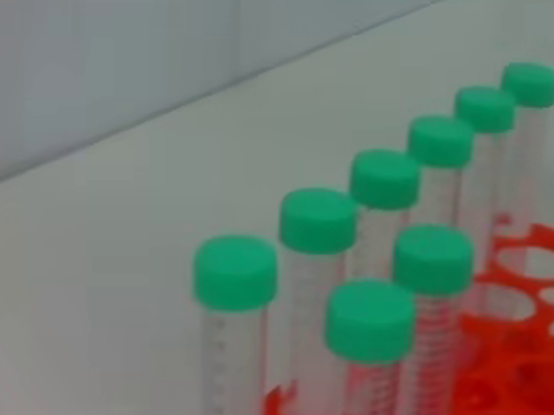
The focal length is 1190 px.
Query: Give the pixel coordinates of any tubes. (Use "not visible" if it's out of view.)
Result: [372, 323]
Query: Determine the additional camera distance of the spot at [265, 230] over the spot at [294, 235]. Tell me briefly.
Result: That's about 246 mm.
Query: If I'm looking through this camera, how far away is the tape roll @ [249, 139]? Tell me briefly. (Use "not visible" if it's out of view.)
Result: not visible
